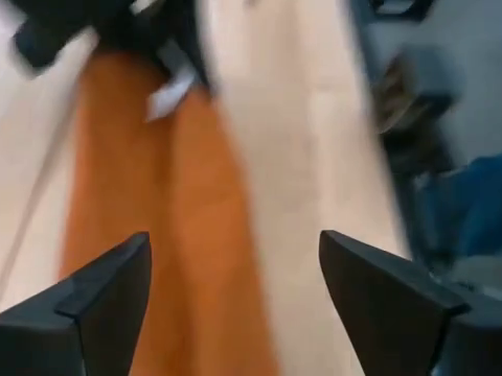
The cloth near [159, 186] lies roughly 120 millimetres from the fingertips.
